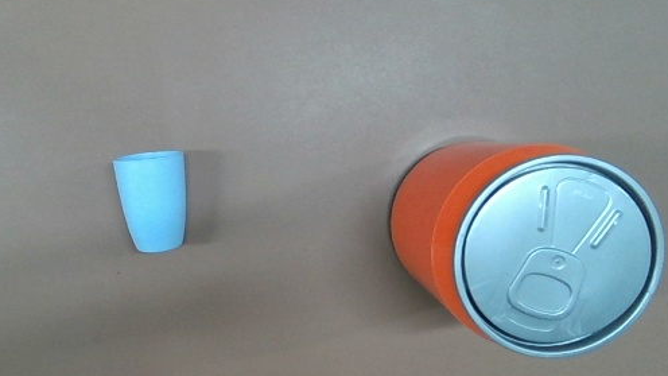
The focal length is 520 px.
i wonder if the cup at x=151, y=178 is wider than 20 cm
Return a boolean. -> False
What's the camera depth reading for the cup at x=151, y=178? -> Roughly 55.6 cm from the viewpoint.
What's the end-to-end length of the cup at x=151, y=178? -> That's around 11.3 cm.
